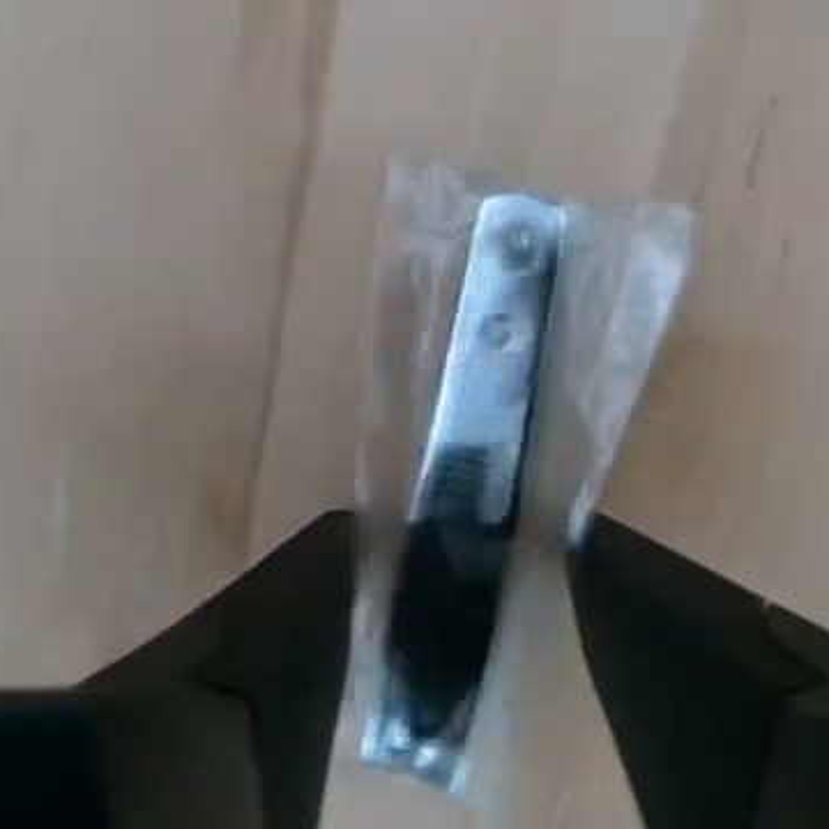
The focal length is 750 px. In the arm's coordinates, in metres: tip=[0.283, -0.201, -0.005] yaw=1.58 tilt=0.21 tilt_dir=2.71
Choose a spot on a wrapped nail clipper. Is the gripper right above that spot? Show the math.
Wrapped nail clipper: at (477, 470)
Spot straight below the gripper: (466, 551)
Offset right in the picture ≈ 0.000 m
Offset up in the picture ≈ 0.014 m
Picture right, in the arm's axes = (cos(yaw), sin(yaw)) = (cos(1.58), sin(1.58)) = (-0.009, 1.000)
Picture up, in the arm's axes = (-sin(yaw), cos(yaw)) = (-1.000, -0.009)
Move = offset right × picture right + offset up × picture up = 0.000 × (-0.009, 1.000) + 0.014 × (-1.000, -0.009) = (-0.014, 0.000) m
Target = tip + move = (0.283, -0.201) + (-0.014, 0.000) = (0.269, -0.201) m
Distance to move = √((-0.014)² + 0.000²) = 0.014 m
Lined up (within 0.02 m)? 0.014 < 0.02, so yes
